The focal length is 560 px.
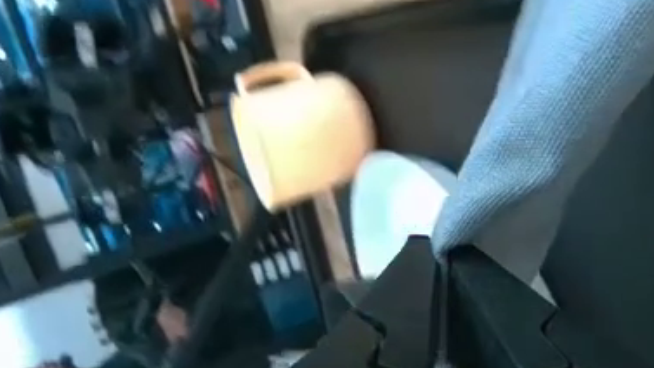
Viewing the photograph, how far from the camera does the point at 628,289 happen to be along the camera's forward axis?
21.7 centimetres

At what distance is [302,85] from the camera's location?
1.382 feet

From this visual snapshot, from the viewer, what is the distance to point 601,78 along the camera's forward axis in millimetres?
95

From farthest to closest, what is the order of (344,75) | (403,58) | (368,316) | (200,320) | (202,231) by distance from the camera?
(202,231) → (200,320) → (344,75) → (403,58) → (368,316)

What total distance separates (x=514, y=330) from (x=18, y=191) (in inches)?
179.74

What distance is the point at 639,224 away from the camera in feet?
0.66

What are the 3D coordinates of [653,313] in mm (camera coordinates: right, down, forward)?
(128, 51, 208)

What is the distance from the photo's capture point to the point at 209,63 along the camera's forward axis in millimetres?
655

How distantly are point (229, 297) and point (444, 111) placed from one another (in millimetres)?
471

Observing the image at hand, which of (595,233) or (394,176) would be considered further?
(394,176)

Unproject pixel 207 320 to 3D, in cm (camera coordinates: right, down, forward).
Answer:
(-14.0, 16.3, 70.1)

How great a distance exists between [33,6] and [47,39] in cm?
402.3

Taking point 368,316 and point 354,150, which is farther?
point 354,150

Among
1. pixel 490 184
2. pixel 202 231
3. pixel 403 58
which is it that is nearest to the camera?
pixel 490 184

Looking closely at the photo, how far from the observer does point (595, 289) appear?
9.30 inches

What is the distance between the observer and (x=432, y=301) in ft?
0.26

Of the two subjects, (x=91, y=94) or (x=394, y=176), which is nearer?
(x=394, y=176)

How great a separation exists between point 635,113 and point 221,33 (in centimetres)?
54.4

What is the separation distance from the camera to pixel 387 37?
350 mm

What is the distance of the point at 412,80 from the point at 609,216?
0.16m

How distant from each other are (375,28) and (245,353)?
501mm

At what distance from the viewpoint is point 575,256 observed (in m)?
0.24

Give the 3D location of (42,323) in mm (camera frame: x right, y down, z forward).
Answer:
(-1630, 808, 3494)
